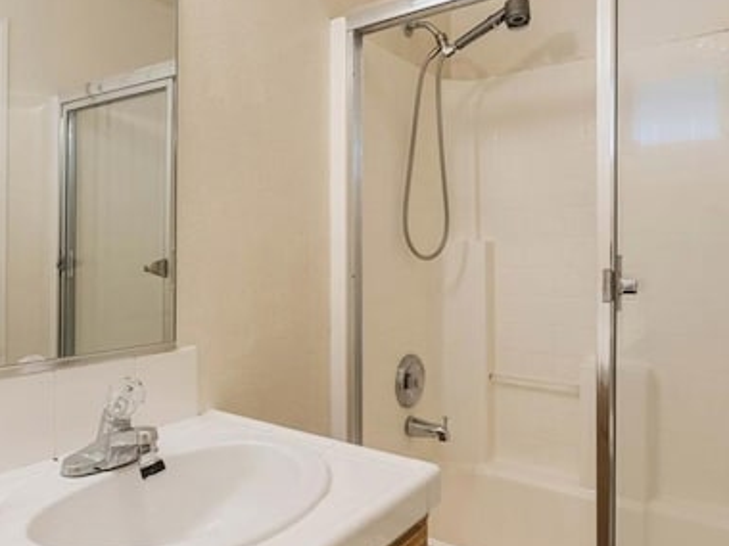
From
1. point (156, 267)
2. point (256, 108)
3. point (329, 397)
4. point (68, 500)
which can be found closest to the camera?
point (68, 500)

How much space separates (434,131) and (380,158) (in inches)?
14.8

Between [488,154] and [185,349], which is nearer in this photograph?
[185,349]

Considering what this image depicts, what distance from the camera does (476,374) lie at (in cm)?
206

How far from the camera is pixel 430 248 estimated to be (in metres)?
2.03

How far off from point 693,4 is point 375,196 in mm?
1041

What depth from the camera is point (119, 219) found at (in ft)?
3.42

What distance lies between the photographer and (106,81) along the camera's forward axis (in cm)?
99

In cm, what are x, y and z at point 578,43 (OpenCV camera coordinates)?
(68, -74, 188)

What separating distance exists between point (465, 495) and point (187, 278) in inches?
50.7

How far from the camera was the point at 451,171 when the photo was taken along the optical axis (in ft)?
6.87

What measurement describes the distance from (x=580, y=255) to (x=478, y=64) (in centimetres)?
75

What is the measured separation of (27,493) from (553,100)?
180 centimetres

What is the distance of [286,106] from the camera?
1.39m

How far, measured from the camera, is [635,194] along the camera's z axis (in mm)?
1653

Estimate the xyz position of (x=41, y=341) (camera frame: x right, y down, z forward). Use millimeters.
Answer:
(-507, 107, 900)

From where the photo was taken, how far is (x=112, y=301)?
1.01 meters

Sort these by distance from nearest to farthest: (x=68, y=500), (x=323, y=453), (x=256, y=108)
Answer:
(x=68, y=500)
(x=323, y=453)
(x=256, y=108)

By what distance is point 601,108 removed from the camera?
129 cm

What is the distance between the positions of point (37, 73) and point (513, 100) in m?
1.55

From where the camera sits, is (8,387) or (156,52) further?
(156,52)

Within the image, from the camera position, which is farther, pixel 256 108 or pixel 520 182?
pixel 520 182

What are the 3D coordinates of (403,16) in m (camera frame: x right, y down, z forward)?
(0.10, -0.66, 1.48)
